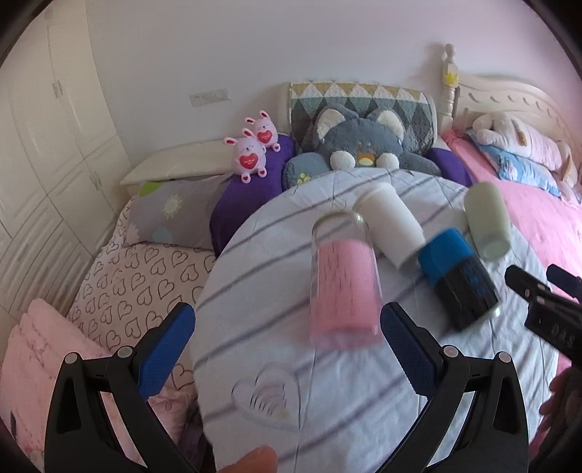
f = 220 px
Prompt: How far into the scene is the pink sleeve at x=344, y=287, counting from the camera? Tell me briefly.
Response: Maybe 0.17 meters.

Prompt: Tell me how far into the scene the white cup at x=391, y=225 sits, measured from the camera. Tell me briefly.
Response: Depth: 0.23 meters.

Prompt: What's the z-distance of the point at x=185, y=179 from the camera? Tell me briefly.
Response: Estimated at 1.08 meters.

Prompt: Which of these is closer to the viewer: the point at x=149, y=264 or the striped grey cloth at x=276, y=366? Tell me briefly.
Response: The striped grey cloth at x=276, y=366 is the nearer one.

